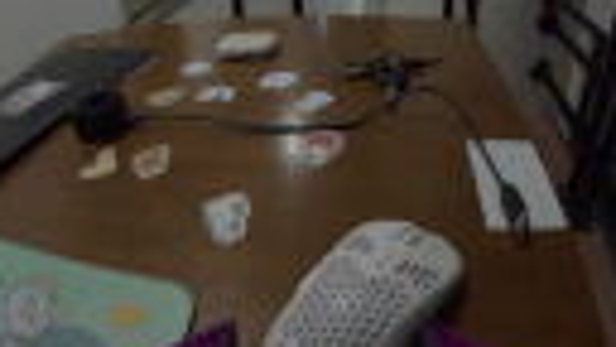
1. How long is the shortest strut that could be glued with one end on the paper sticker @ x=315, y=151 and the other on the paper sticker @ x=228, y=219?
5.4 centimeters
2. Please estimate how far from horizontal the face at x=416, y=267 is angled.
24 deg
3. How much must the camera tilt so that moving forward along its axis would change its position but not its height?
39 deg
